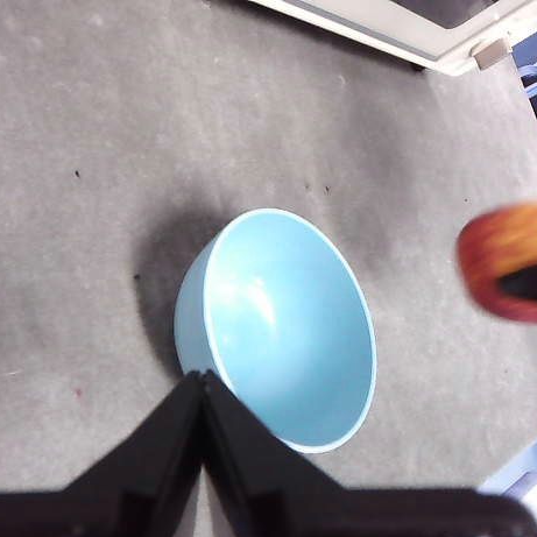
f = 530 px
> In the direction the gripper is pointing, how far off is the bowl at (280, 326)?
186 mm
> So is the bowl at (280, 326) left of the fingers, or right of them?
right
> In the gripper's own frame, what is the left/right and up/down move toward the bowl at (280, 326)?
right: 47 mm / down: 68 mm
